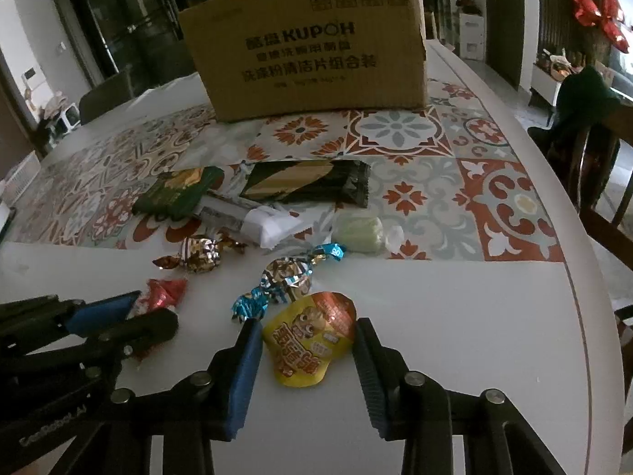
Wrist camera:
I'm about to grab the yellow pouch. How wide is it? The real width of the yellow pouch is roughly 2.9 cm.
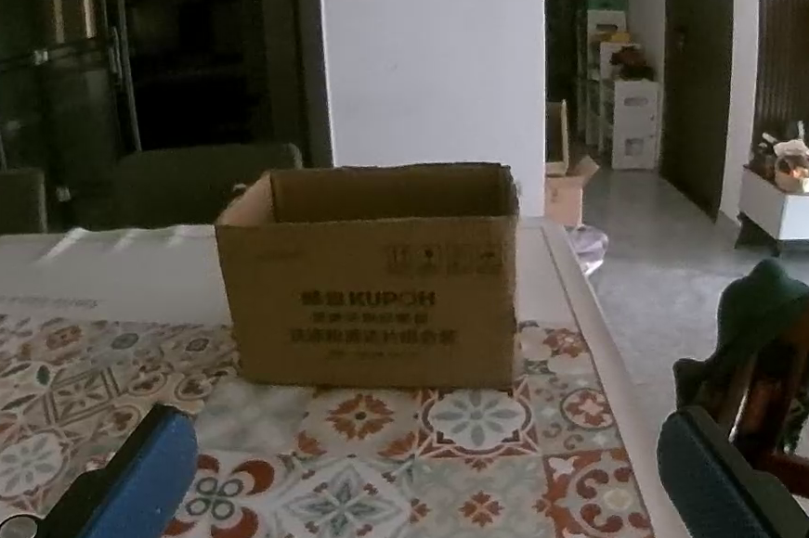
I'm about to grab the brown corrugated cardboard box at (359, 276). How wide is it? The real width of the brown corrugated cardboard box at (359, 276) is roughly 22.3 cm.
